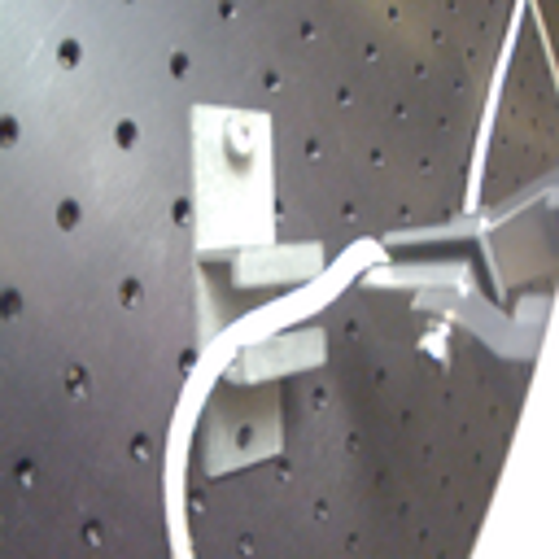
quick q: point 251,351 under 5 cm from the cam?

no

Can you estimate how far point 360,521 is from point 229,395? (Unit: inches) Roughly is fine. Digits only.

3

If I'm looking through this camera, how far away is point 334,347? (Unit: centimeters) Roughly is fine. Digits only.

17

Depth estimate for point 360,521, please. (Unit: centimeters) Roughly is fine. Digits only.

19

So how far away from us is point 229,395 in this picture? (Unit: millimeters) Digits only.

143

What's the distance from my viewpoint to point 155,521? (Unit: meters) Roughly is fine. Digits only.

0.13

